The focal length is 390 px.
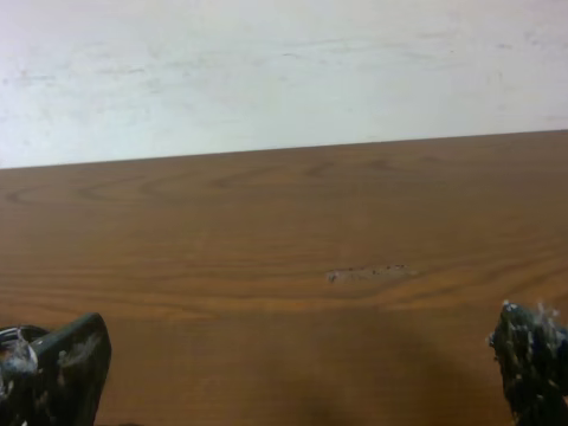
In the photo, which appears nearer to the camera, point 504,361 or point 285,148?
point 504,361

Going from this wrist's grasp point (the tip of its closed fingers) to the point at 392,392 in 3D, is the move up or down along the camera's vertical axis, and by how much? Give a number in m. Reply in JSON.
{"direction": "down", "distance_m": 0.085}

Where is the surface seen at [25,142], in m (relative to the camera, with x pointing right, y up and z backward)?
(-0.418, 0.114, -0.625)

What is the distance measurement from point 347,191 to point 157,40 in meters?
0.334

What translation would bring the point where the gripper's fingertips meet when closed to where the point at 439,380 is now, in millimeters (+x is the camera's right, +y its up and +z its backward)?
(104, -79, -163)

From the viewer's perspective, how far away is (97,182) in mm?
570

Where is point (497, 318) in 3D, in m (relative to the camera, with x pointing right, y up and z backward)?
(0.166, -0.082, -0.294)

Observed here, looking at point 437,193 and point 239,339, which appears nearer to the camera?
point 239,339

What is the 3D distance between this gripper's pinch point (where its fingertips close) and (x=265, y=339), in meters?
0.219

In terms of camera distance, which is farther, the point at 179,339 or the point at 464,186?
the point at 464,186

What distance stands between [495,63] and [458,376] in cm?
45.1

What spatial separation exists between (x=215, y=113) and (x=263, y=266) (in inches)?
11.72

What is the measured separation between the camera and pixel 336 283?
13.63 inches

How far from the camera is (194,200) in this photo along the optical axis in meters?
0.498

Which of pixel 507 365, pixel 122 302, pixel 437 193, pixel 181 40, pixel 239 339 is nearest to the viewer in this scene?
pixel 507 365

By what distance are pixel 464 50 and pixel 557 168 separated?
0.652 ft

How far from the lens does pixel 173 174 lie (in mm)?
568

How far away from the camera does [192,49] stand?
534 mm

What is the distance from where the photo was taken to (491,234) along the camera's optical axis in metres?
0.380

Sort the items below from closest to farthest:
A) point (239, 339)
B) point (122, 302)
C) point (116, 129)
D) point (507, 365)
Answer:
point (507, 365)
point (239, 339)
point (122, 302)
point (116, 129)

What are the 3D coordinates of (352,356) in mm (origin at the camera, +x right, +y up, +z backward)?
(50, -105, -281)

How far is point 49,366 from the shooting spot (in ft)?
0.248

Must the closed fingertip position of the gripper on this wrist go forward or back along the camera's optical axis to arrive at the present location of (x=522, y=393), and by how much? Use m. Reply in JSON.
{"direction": "back", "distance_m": 0.018}

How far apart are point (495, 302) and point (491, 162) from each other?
264mm

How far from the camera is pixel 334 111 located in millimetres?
566

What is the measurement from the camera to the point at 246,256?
393 millimetres

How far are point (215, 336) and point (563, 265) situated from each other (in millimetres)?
310
